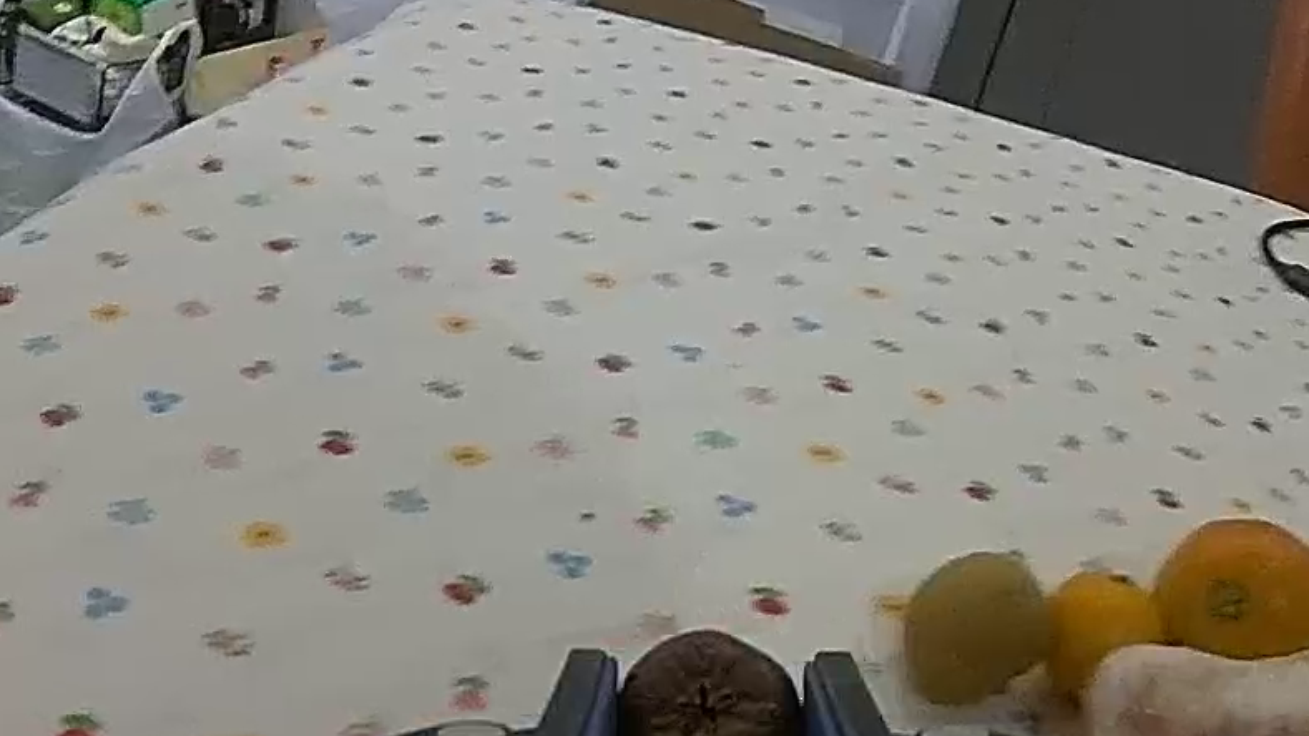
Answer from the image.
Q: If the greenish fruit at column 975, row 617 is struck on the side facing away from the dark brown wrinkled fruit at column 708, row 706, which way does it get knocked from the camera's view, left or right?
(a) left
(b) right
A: a
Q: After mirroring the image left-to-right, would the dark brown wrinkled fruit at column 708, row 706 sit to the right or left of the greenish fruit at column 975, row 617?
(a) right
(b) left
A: a
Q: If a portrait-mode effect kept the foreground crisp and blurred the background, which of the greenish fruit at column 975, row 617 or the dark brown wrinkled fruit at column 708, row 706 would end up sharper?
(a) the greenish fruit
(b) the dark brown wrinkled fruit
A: b
